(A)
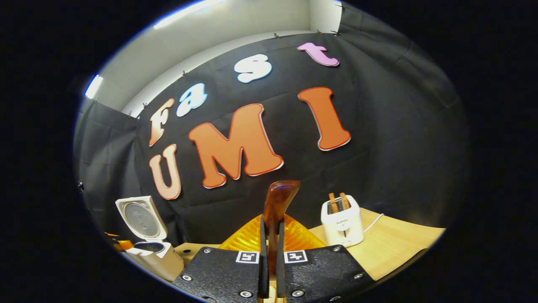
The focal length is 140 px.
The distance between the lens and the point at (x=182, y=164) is 55.6 centimeters.
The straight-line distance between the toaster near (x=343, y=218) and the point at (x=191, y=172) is 64.0 centimeters.
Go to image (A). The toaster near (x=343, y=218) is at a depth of 30.2 centimeters.
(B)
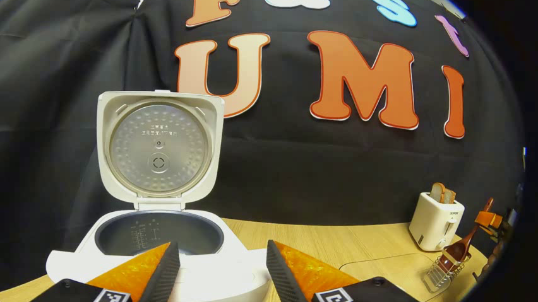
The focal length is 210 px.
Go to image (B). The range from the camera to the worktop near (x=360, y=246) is 52.2 centimeters.
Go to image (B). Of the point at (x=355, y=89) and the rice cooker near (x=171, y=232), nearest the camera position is the rice cooker near (x=171, y=232).
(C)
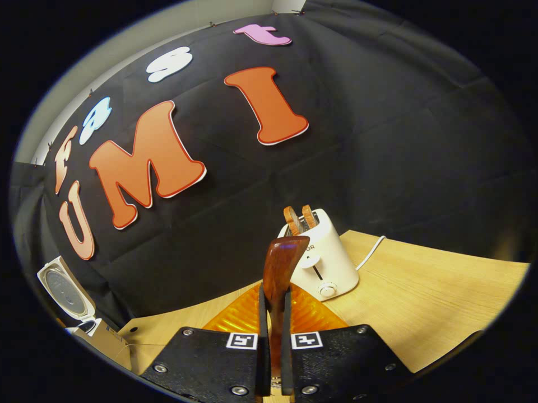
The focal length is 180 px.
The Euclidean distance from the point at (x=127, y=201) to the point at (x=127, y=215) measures 4.6 centimeters.
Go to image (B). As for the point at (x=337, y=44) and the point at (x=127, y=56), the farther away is the point at (x=127, y=56).
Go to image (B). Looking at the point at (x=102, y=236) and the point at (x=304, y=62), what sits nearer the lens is the point at (x=102, y=236).
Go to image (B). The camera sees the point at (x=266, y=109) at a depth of 56.4 centimeters.
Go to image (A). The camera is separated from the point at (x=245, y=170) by 53.4 centimeters.
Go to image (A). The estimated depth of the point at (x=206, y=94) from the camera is 61.2 centimeters.
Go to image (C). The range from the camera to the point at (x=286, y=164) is 48.1 centimeters.
